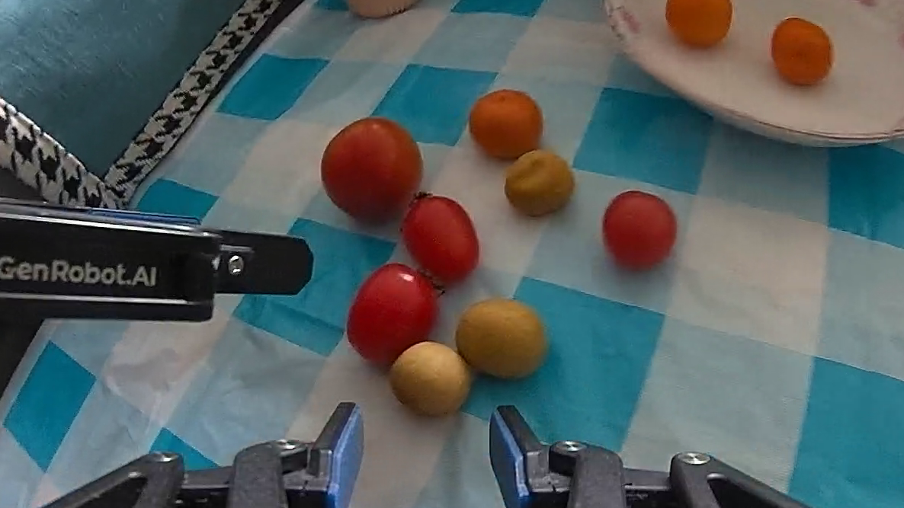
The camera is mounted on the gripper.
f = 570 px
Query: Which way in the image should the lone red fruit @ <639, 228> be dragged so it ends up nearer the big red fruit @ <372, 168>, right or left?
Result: left
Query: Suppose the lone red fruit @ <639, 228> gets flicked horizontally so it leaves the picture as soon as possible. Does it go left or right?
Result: right
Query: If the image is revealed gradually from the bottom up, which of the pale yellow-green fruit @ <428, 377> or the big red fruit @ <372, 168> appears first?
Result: the pale yellow-green fruit
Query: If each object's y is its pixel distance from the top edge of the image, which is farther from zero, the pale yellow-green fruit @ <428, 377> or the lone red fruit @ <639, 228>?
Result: the pale yellow-green fruit
